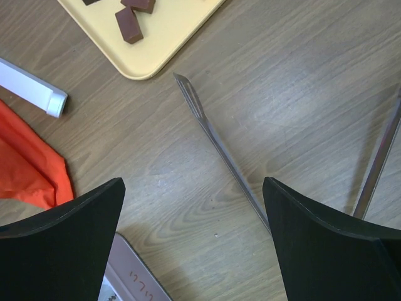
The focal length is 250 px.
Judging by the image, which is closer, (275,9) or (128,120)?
(275,9)

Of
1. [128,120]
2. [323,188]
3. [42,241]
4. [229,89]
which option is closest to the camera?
[42,241]

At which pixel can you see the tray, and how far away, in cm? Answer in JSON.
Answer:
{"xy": [170, 37], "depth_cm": 28.3}

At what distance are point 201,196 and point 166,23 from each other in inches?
8.04

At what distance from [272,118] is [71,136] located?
25.6 cm

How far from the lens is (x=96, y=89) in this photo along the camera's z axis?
313 mm

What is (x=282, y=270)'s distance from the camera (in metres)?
0.115

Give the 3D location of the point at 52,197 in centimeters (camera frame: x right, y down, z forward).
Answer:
(-19.6, 6.0, 32.1)

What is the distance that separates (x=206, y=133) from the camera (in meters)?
0.278

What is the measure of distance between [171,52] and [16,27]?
244 millimetres

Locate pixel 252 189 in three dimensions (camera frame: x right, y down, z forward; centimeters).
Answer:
(5.4, 4.1, 26.7)

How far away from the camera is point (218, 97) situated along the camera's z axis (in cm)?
27.4

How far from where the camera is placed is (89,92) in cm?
31.5

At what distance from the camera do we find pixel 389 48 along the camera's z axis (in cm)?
23.2

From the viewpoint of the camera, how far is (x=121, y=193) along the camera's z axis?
145mm

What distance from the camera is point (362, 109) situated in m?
0.239

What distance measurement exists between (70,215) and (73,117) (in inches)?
10.65

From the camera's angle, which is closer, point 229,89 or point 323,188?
point 323,188
